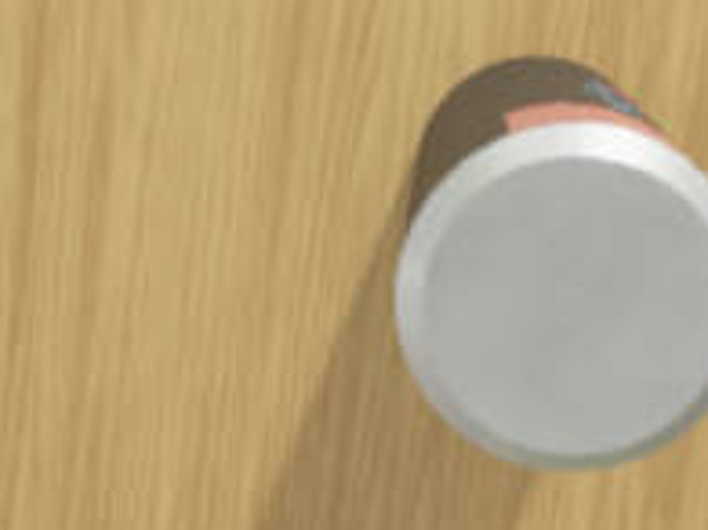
Compared with the can seen at [568, 270], is the surface at [310, 506] closer to the camera? Yes or no?
no
Please estimate how far the can seen at [568, 270] lies from the surface at [310, 506]. Tell me briefly.
About 0.167 m apart.
What's the depth of the surface at [128, 107] in this frame? Tell me briefly.
0.372 m from the camera.
